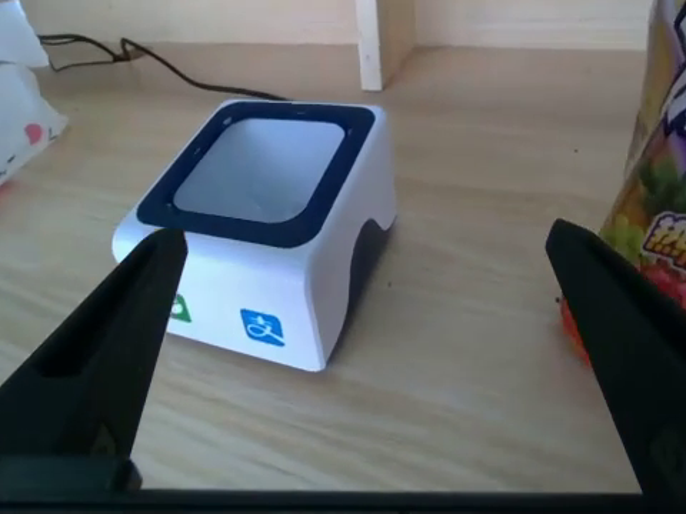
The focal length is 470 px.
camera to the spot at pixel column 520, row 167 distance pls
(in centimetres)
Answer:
Approximately 28.2 centimetres
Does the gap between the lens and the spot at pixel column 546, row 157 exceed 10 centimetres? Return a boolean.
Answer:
True
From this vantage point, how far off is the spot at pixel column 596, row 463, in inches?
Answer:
Approximately 6.3 inches
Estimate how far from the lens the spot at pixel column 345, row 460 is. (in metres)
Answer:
Approximately 0.170 metres
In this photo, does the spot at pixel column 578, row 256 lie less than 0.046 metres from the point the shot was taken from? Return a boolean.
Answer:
False
